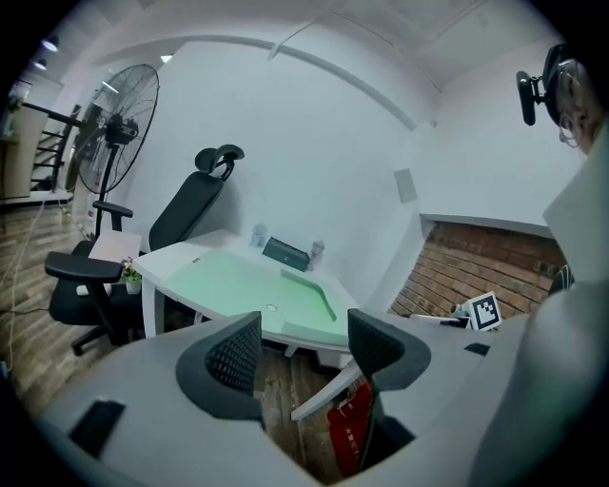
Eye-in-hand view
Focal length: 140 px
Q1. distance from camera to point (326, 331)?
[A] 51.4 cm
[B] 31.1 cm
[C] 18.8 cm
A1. [B]

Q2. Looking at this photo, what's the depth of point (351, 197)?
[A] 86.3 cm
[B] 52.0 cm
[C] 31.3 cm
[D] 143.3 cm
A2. [A]

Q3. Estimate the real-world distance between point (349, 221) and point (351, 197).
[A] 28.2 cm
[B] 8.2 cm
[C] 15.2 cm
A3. [C]

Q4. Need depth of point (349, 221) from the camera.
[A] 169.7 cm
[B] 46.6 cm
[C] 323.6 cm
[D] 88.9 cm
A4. [D]

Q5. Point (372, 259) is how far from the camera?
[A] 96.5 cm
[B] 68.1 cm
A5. [A]

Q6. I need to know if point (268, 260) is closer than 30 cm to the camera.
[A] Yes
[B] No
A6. [B]

